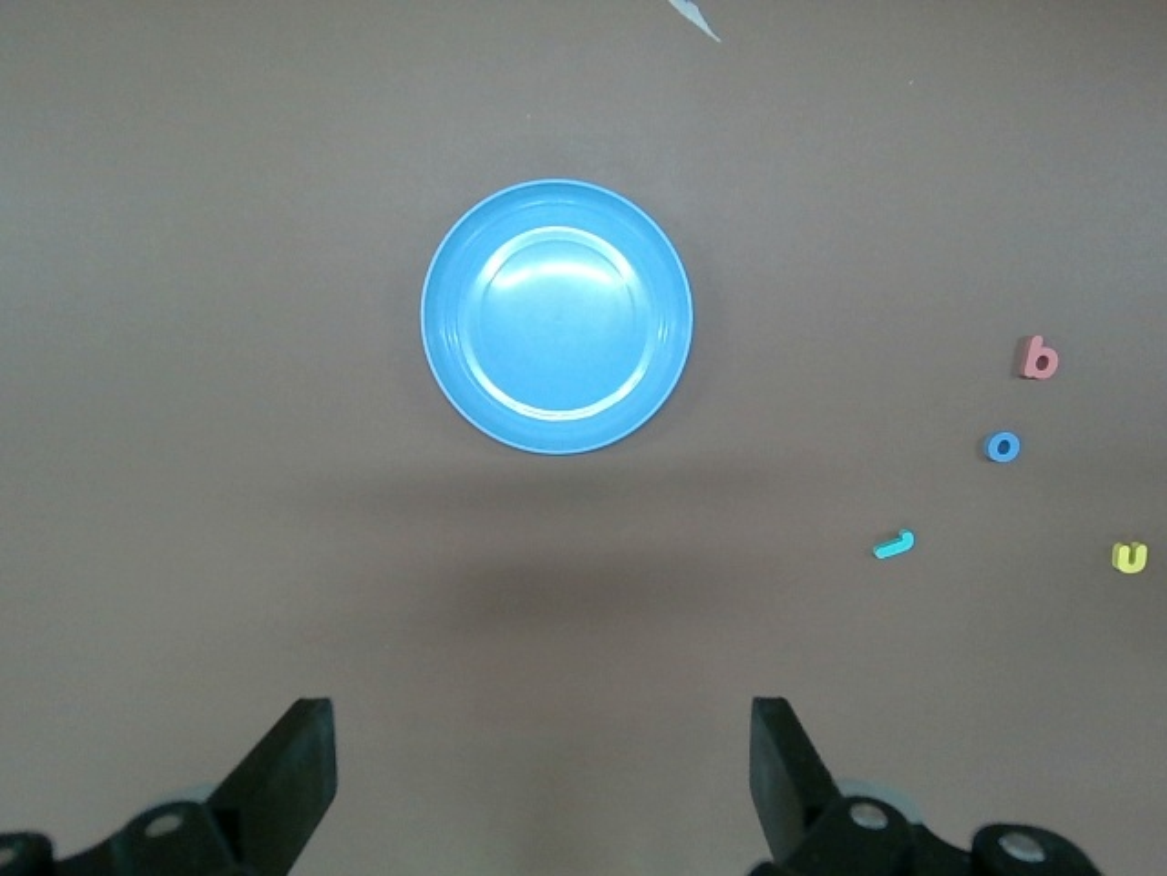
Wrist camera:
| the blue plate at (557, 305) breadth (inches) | 7.7 |
